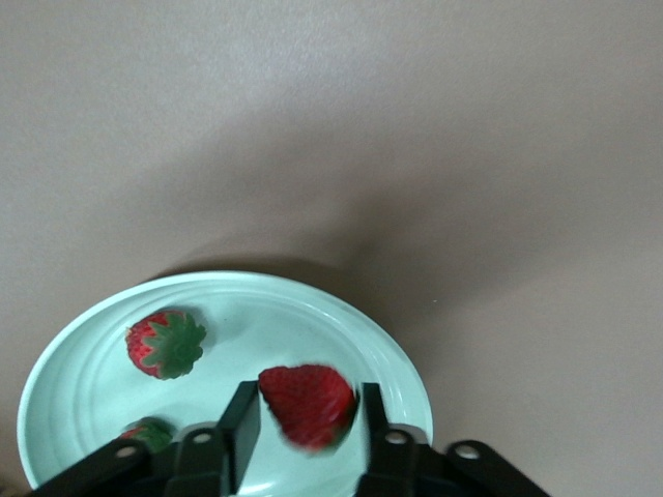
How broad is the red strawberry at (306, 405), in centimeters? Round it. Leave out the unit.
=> 3
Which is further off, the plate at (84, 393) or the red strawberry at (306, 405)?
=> plate
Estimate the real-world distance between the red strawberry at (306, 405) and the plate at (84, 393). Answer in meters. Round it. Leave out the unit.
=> 0.13
